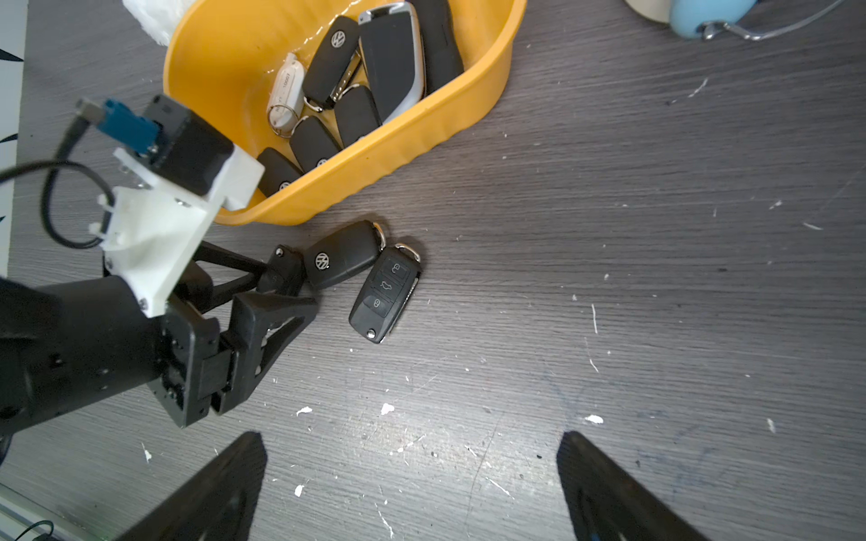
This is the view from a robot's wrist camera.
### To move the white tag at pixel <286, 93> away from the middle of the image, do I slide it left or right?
left

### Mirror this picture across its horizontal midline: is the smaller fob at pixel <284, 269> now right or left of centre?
left

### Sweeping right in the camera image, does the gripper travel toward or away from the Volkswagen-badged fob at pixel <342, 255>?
away from

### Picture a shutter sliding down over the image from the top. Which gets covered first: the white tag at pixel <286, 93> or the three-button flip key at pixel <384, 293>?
the white tag

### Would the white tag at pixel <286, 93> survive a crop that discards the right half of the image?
yes

